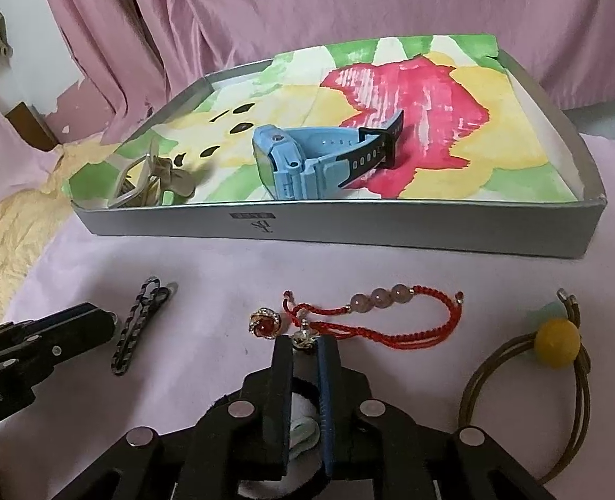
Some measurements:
Compared with the spot at (x=223, y=167), is the spot at (x=151, y=26) farther from the camera?
Yes.
Compared with the spot at (x=509, y=446), is the spot at (x=164, y=445) farther from the camera?
No.
Compared with the spot at (x=576, y=308), is the spot at (x=194, y=55) farther from the camera?
Yes.
What's the distance to the spot at (x=65, y=331) from the camera position (meters)?
0.126m.
Estimate the distance that separates the spot at (x=509, y=446) and the spot at (x=151, y=26). Measure in meters.
1.263m.
